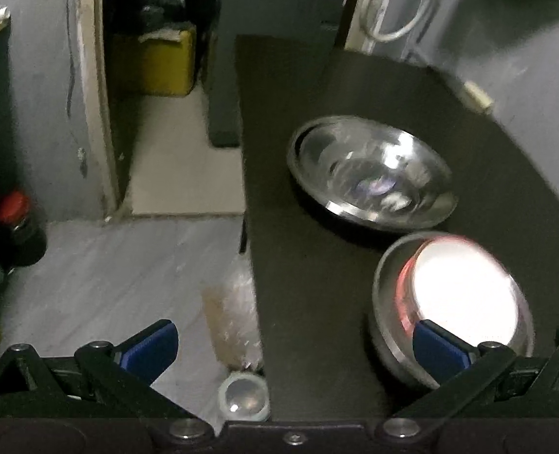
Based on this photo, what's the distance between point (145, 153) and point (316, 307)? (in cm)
139.2
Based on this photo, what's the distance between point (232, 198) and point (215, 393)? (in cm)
73.0
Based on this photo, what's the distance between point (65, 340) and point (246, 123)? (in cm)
87.9
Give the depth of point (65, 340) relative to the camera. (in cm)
88.7
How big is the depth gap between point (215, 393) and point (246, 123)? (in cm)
48.2
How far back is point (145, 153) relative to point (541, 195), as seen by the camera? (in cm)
102.1
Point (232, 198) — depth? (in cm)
136.6
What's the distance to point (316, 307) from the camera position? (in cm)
25.4
